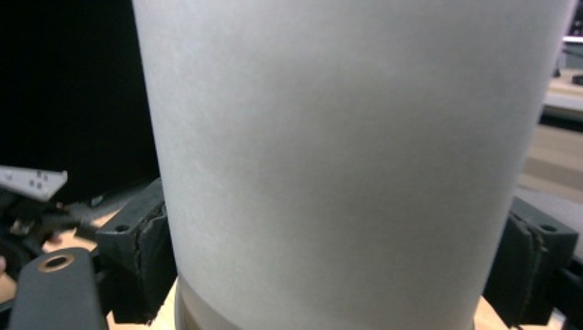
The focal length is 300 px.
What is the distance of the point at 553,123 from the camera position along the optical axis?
870mm

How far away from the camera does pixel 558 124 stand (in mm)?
861

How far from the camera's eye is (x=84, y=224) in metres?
0.41

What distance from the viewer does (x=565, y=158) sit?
1.17 metres

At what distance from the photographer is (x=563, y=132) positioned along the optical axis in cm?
115.9

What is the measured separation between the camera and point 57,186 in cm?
35.5

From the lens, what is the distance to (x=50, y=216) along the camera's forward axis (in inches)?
14.45

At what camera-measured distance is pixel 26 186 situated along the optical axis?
0.33 metres
